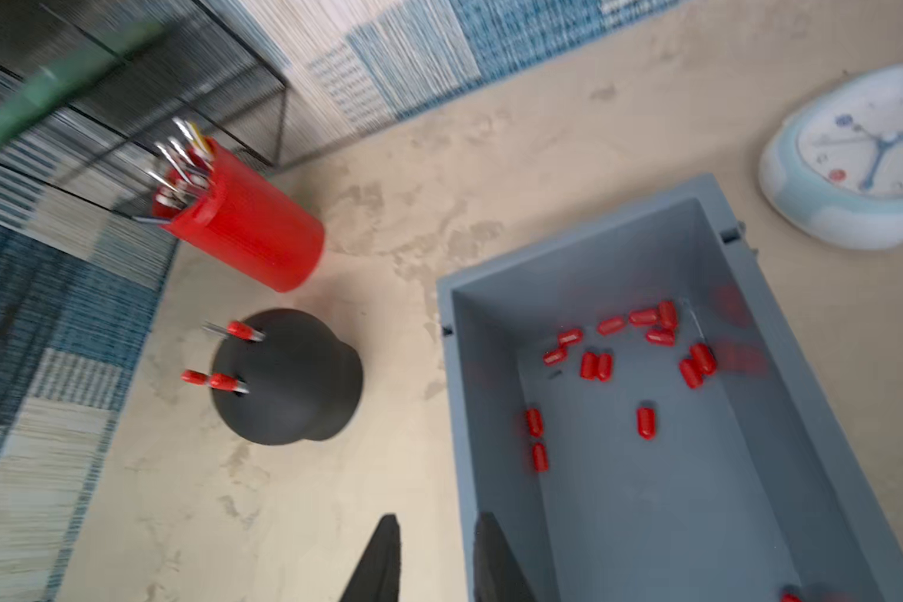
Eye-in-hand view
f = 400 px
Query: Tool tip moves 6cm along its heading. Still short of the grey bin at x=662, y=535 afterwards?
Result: yes
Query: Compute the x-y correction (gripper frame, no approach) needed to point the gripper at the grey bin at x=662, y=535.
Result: 13.8cm right; 13.6cm down
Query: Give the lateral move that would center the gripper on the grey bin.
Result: 13.8cm right
